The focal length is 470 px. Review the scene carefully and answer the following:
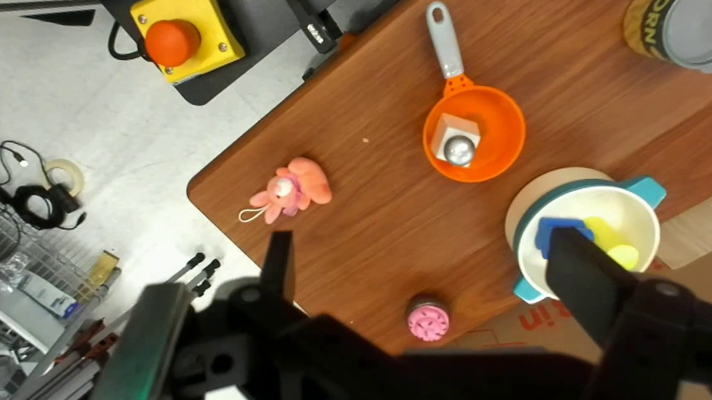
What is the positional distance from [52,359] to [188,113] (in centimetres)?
72.0

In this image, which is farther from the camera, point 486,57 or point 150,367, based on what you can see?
point 486,57

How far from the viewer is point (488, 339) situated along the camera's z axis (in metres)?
0.57

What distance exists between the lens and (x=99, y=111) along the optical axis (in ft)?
3.92

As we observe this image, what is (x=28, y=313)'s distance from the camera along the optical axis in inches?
49.49

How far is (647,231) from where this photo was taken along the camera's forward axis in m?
0.44

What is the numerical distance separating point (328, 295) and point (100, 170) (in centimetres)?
101.1

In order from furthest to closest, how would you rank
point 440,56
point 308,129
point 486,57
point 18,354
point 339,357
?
point 18,354 → point 308,129 → point 486,57 → point 440,56 → point 339,357

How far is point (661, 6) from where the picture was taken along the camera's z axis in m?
0.37

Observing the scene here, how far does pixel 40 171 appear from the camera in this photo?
1267 mm

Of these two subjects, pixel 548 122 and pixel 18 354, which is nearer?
pixel 548 122

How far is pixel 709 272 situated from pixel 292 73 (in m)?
0.96

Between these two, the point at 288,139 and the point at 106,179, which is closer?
the point at 288,139

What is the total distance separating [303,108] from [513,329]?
14.01 inches

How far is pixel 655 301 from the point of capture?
113mm

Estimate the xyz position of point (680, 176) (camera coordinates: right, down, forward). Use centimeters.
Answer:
(32.0, -2.4, 47.6)

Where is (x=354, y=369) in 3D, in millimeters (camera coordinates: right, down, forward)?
(0, 30, 84)

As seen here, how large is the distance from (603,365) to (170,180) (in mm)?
1333

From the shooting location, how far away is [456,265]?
0.52m

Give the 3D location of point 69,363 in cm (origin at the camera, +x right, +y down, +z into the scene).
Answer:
(-64.7, 37.1, 103.7)

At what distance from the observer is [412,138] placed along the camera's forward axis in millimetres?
461

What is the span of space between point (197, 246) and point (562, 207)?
114.6 centimetres

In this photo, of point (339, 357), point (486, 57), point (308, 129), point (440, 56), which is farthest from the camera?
point (308, 129)
